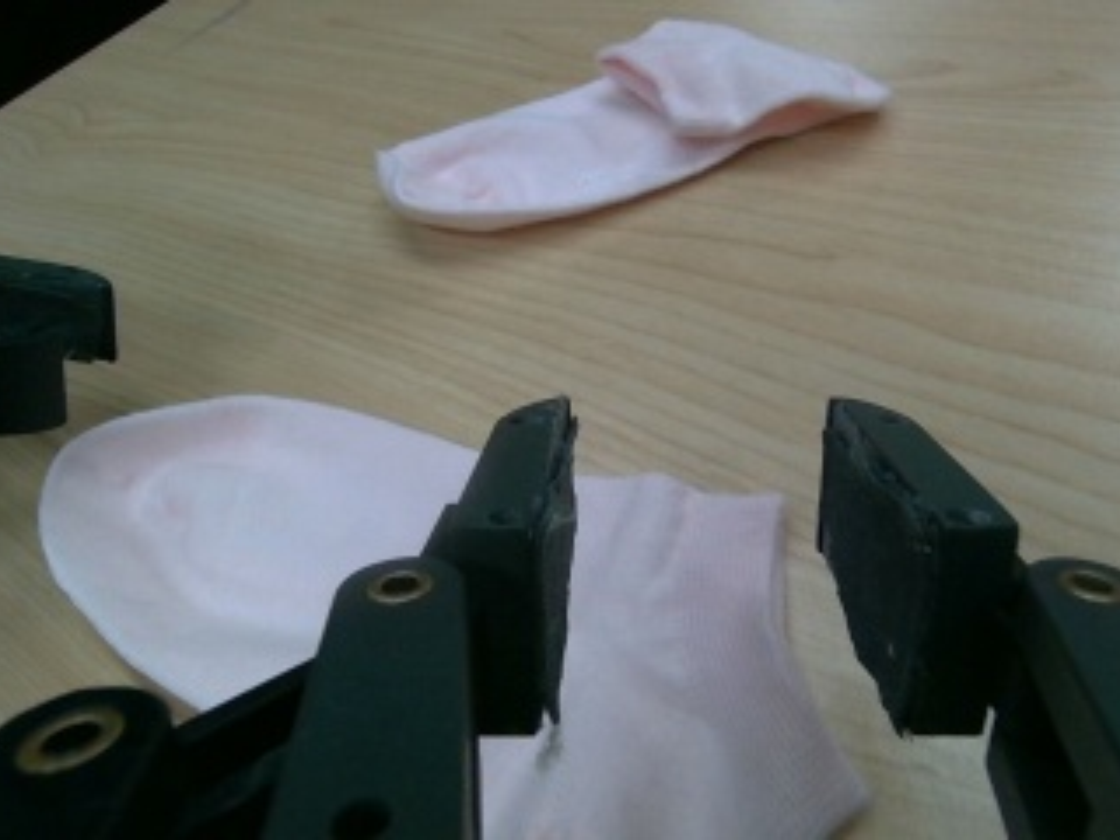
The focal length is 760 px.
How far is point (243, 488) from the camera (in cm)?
19.1
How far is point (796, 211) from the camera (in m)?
0.213
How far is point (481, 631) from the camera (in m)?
0.075
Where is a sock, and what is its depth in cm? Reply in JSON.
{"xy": [705, 89], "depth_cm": 23.0}
